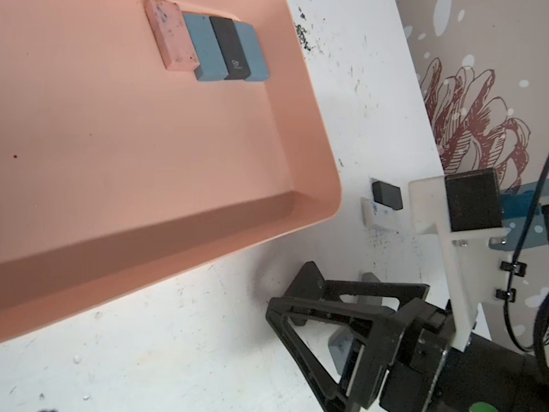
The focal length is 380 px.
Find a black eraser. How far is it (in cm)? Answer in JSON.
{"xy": [224, 27], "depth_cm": 29.5}
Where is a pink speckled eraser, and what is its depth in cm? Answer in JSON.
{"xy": [164, 13], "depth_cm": 25.9}
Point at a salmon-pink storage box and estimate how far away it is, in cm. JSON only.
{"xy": [59, 173], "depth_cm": 20.0}
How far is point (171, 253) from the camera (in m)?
0.234
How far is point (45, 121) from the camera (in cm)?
20.1
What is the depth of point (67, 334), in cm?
18.8
